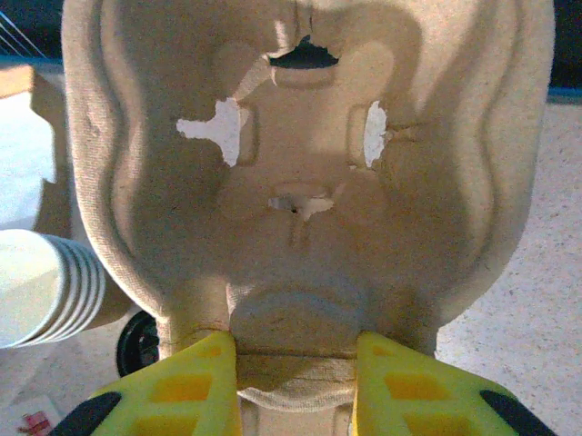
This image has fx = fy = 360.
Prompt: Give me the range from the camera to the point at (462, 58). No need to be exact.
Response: about 8cm

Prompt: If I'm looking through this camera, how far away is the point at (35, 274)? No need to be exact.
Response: about 32cm

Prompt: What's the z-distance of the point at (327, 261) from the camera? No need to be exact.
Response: about 9cm

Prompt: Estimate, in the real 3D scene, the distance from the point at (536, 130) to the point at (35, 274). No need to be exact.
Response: about 38cm

